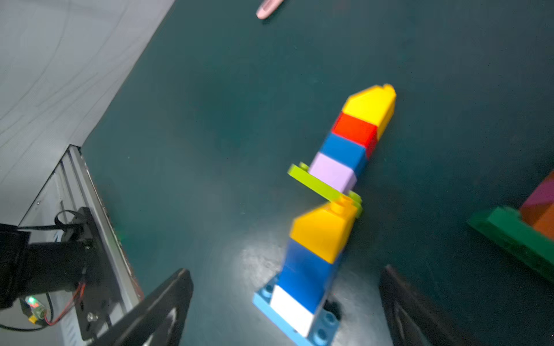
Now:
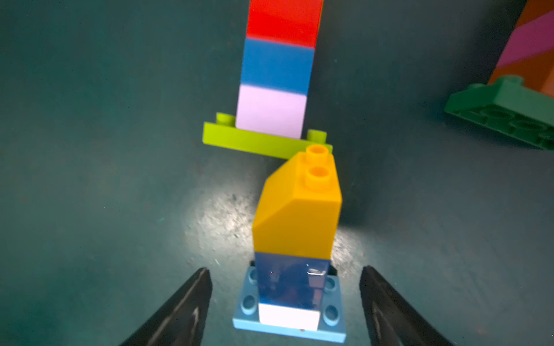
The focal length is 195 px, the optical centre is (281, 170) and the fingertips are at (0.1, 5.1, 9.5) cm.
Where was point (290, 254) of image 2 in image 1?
[310, 249]
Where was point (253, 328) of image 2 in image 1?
[262, 309]
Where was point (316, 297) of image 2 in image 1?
[316, 305]
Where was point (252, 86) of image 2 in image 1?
[325, 155]
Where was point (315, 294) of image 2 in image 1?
[317, 298]
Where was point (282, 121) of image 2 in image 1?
[335, 179]
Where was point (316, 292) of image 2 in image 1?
[318, 297]
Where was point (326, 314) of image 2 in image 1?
[317, 333]
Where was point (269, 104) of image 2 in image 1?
[330, 167]
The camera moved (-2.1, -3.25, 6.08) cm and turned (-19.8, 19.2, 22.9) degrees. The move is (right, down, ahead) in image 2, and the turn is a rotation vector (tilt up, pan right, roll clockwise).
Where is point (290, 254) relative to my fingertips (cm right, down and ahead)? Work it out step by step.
In image 1: (310, 249)
Lens distortion: small
Corrected for the turn = (310, 249) rotated by (19.8, -19.2, -22.9) degrees = (259, 175)
Shift in y = 175 - 254 = -79 px
Pixels from centre = 175 - 170 = 5 px
Depth = (focal length * move down - pixels from centre * move ahead) / shift = (195 * (-3.25) - 5 * 6.08) / (-79) = (-633.75 - 30.4) / (-79) = -664.15 / (-79) = 8.4 cm
Right of the camera: about 0.4 cm
Down from the camera: about 3.4 cm
From the fingertips = (right, down, depth) - fingertips = (0.4, 3.4, 8.4) - (0.1, 5.1, 9.5) = (0.3, -1.7, -1.1) cm
Between the fingers? no
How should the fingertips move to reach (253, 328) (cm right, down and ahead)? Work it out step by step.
In image 1: (262, 309)
Lens distortion: small
Corrected for the turn = (262, 309) rotated by (19.8, -19.2, -22.9) degrees = (240, 238)
Shift in y = 238 - 328 = -90 px
Pixels from centre = 238 - 170 = 68 px
Depth = (focal length * move down - pixels from centre * move ahead) / shift = (195 * (-3.25) - 68 * 6.08) / (-90) = (-633.75 - 413.44) / (-90) = -1047.19 / (-90) = 11.6 cm
Right of the camera: about -1.7 cm
Down from the camera: about 8.8 cm
From the fingertips = (right, down, depth) - fingertips = (-1.7, 8.8, 11.6) - (0.1, 5.1, 9.5) = (-1.8, 3.7, 2.1) cm
Between the fingers? no
